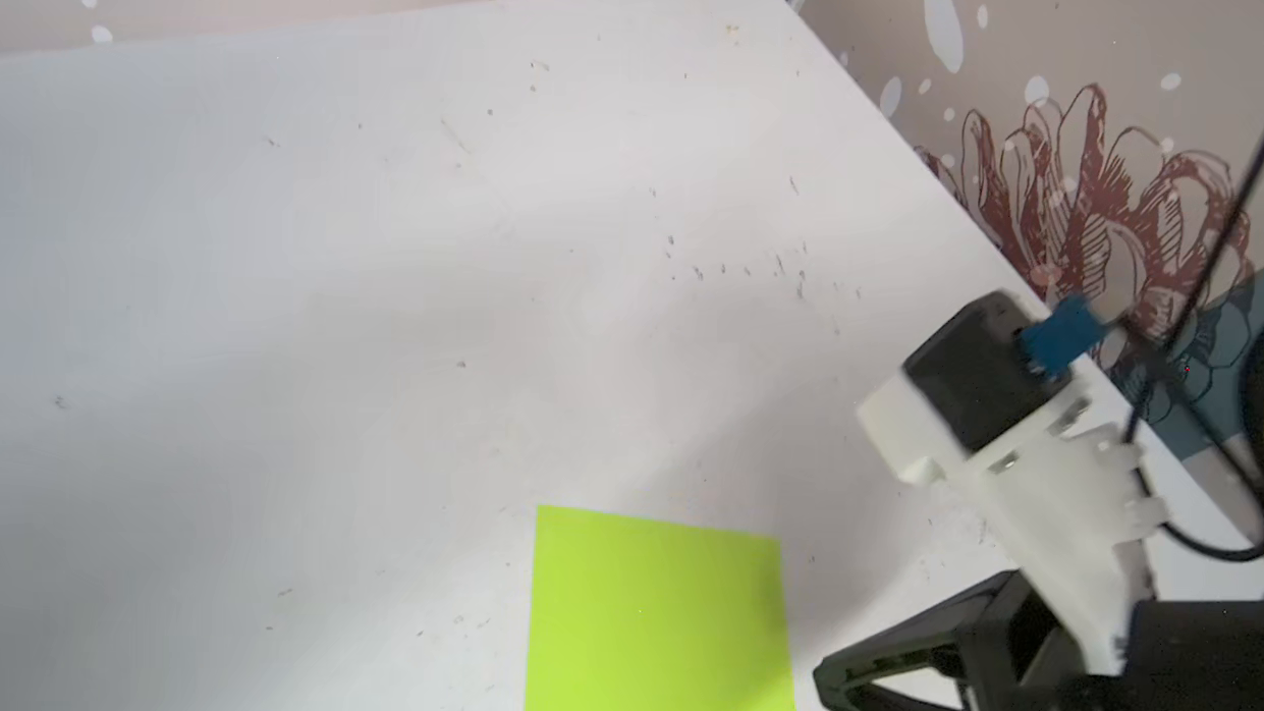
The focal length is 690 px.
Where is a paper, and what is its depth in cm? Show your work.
Position in the image: (662, 696)
Opposite edges: (527, 668), (789, 669)
Apparent size = √((789 - 527)² + (669 - 668)²) = 262 px
Real size ≈ 11.5 cm
Depth = focal length · real size / apparent size = 690 · 11.5 / 262 = 30.3 cm
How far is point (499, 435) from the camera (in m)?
0.306
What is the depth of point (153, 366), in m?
0.270
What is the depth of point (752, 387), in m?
0.369
